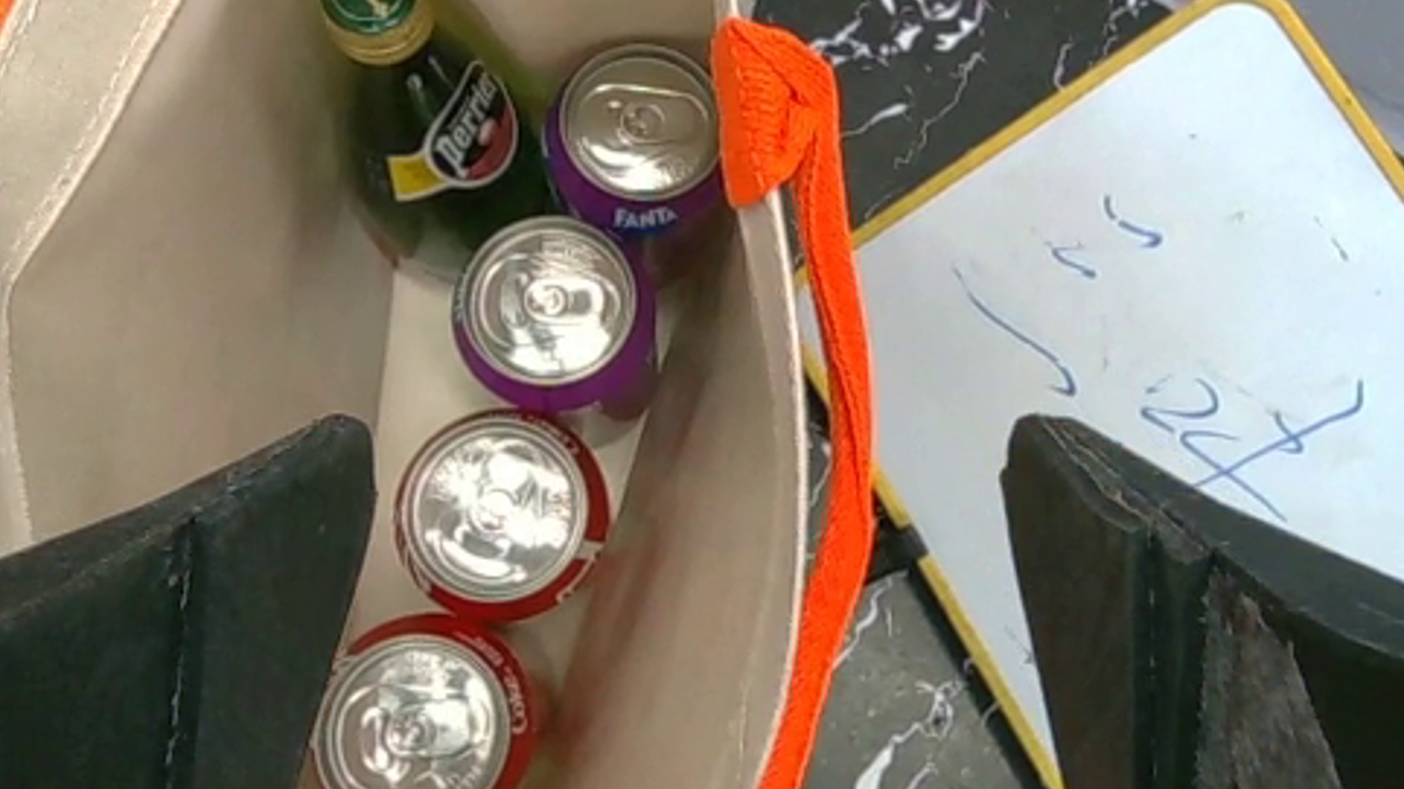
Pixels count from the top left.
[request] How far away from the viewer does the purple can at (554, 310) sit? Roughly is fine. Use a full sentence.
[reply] In this image, the depth of the purple can at (554, 310) is roughly 36 centimeters.
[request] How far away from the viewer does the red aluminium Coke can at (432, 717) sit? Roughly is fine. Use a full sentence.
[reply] In this image, the depth of the red aluminium Coke can at (432, 717) is roughly 33 centimeters.
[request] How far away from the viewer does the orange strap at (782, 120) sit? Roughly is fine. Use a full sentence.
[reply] In this image, the depth of the orange strap at (782, 120) is roughly 23 centimeters.
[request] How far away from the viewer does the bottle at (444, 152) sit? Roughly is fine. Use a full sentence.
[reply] In this image, the depth of the bottle at (444, 152) is roughly 36 centimeters.
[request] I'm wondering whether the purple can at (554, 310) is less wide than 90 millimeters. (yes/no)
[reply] yes
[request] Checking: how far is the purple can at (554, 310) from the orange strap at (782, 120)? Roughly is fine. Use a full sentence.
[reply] Taking depth into account, the purple can at (554, 310) and the orange strap at (782, 120) are 15 centimeters apart.
